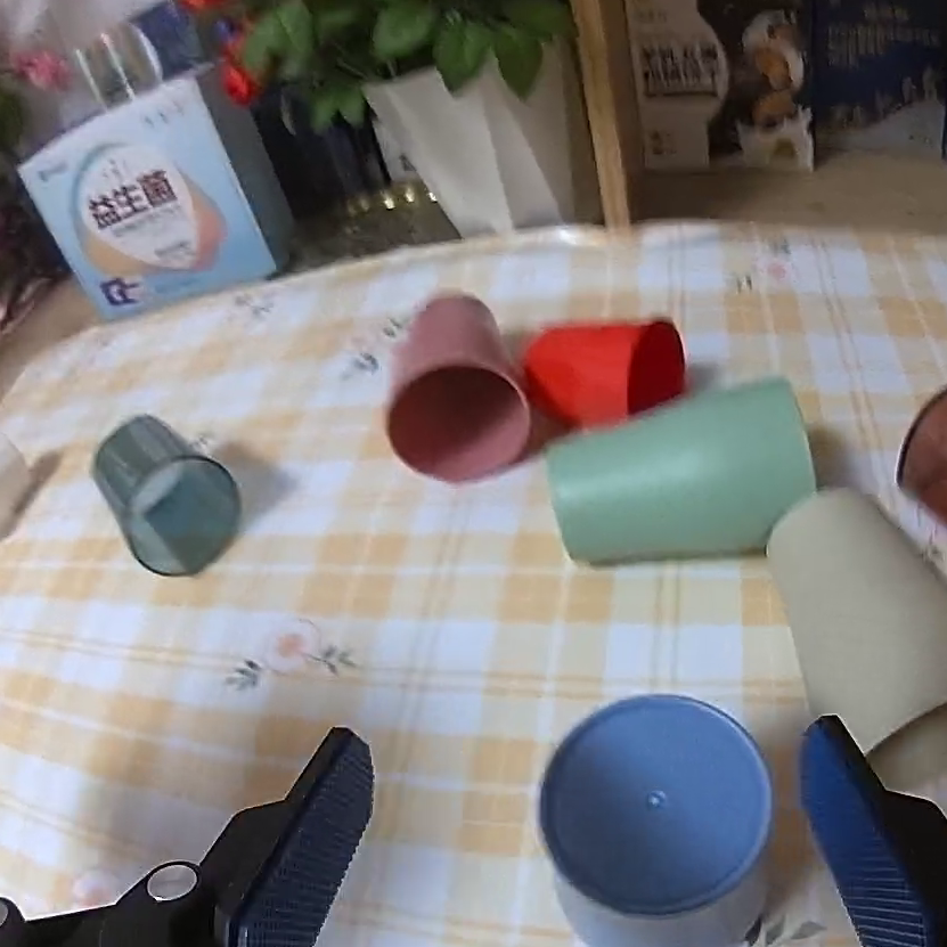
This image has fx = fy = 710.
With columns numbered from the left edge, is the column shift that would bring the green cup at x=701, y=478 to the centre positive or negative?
negative
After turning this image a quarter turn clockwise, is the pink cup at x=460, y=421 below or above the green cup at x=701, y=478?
above
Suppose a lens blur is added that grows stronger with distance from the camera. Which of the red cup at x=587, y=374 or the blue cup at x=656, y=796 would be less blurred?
the blue cup
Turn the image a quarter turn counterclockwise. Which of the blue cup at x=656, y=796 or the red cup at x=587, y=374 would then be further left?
the red cup
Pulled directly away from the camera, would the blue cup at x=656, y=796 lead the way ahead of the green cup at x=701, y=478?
no
